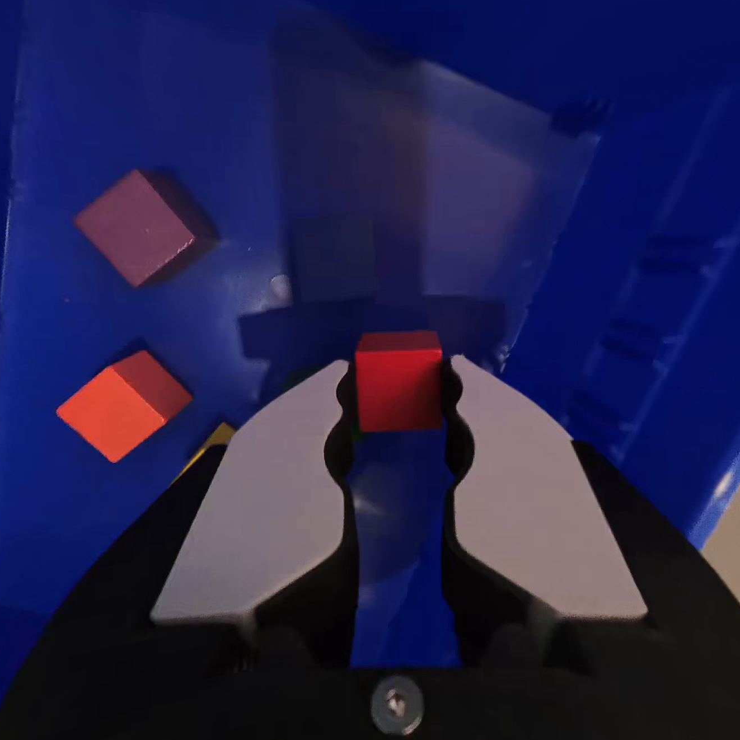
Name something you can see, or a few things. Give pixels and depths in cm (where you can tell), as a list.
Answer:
- purple cube (140, 225): 14.1 cm
- yellow cube (215, 437)
- orange cube (117, 405): 15.6 cm
- red cube (399, 388): 13.2 cm

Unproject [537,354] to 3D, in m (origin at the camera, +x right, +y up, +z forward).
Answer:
(0.061, 0.005, 0.159)

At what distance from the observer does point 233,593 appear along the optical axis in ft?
0.218

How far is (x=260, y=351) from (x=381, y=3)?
11.6 cm

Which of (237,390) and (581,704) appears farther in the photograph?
(237,390)

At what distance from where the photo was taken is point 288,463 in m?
0.091

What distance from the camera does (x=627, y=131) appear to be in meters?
0.143

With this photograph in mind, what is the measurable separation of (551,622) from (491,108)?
0.518 feet

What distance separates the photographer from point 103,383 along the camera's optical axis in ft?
0.503

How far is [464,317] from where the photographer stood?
17.5cm

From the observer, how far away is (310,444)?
9.6cm

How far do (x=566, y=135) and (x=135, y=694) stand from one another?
0.187 m

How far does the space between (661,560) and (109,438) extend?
16.2 cm

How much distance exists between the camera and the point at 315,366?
17.8cm

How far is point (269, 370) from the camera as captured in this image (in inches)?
7.08

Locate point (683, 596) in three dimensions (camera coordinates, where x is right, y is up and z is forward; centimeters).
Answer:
(4.5, -3.3, 6.0)
